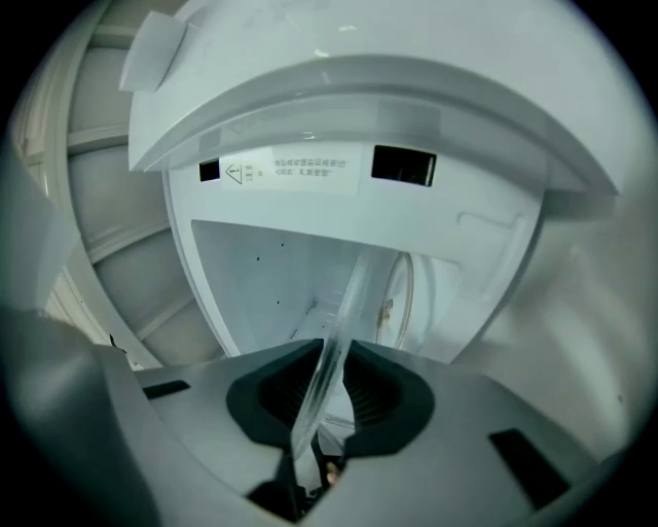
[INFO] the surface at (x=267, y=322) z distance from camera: 23.3 cm
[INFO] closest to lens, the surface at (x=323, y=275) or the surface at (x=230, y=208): the surface at (x=230, y=208)
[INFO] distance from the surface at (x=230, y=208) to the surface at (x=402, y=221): 8.6 cm
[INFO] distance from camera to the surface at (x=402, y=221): 5.3 cm
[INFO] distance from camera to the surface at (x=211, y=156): 6.5 cm
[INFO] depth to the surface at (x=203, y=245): 10.9 cm
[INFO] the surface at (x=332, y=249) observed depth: 35.0 cm
